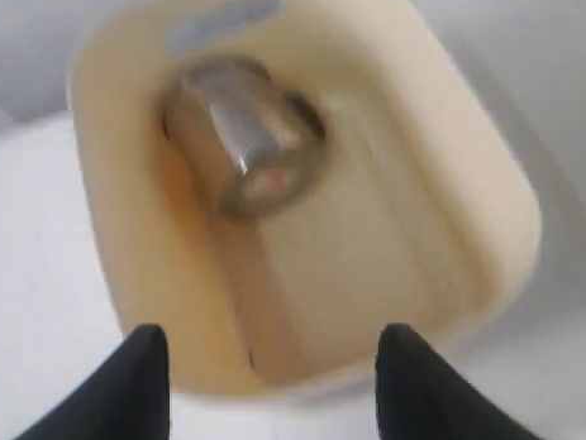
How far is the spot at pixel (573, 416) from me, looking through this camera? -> 34.6 centimetres.
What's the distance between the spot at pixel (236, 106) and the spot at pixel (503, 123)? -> 18.1 centimetres.
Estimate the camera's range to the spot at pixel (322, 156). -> 42.2 centimetres.
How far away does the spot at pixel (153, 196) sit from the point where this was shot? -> 35.8 centimetres.
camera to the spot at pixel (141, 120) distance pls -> 37.2 centimetres.
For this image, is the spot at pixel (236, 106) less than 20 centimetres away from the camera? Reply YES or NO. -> NO.
